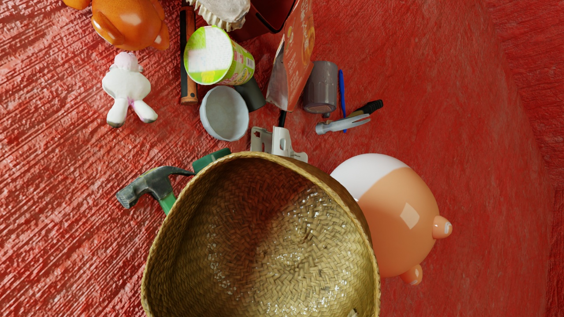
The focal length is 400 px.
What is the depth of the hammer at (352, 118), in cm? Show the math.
Opposite edges: (316, 132), (383, 105)
Real size across the view ≈ 18.5 cm
Size in the image = √((383 − 316)² + (132 − 105)²) = 72 px
Distance = focal length × real size ÷ size in the image = 400 × 18.5 ÷ 72 = 102.8 cm
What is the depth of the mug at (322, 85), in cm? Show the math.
Opposite edges: (330, 61), (324, 117)
Real size across the view ≈ 13.7 cm
Size in the image = √((330 − 324)² + (117 − 61)²) = 56 px
Distance = focal length × real size ÷ size in the image = 400 × 13.7 ÷ 56 = 97.9 cm
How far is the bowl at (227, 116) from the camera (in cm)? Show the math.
Opposite edges: (224, 85), (224, 140)
Real size across the view ≈ 10.4 cm
Size in the image = 140 − 85 = 55 px
Distance = focal length × real size ÷ size in the image = 400 × 10.4 ÷ 55 = 75.6 cm
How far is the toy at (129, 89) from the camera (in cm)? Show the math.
Opposite edges: (132, 52), (142, 121)
Real size across the view ≈ 11.0 cm
Size in the image = √((142 − 132)² + (121 − 52)²) = 70 px
Distance = focal length × real size ÷ size in the image = 400 × 11.0 ÷ 70 = 62.9 cm
